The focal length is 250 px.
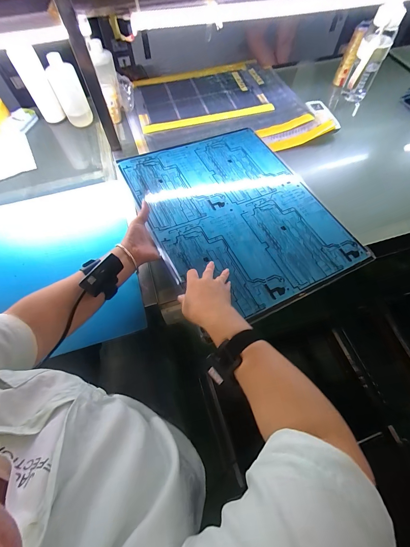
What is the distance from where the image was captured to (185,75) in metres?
0.90

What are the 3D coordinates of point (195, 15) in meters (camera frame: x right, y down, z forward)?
(-0.021, -0.556, 0.546)

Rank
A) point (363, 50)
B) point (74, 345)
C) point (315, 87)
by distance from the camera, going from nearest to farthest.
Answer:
point (74, 345) < point (363, 50) < point (315, 87)

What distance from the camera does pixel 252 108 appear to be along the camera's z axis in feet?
2.68

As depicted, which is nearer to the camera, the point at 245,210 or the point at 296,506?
the point at 296,506

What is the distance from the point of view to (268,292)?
0.51 metres

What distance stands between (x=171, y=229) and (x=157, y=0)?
18.37 inches

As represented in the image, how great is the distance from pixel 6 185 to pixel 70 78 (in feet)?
1.10

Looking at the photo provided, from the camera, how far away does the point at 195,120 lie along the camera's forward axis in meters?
0.80

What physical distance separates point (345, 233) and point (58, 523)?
65.9 cm

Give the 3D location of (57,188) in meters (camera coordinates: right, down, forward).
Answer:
(-0.385, -0.222, 0.659)

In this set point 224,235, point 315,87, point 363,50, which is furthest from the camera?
point 315,87

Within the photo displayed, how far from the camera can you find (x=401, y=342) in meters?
0.97

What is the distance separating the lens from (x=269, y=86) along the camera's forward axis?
0.88 m

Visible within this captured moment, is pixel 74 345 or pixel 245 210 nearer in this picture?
pixel 74 345

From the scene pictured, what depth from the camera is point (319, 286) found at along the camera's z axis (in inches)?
20.61

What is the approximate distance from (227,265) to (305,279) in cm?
16.7

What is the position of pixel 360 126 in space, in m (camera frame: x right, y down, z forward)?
(0.564, -0.531, 0.917)

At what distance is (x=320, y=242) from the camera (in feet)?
1.90

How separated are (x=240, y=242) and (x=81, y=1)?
0.57 m

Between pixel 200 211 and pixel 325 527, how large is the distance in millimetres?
546

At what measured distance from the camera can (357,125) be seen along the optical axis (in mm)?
914

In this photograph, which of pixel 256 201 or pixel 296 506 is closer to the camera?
pixel 296 506
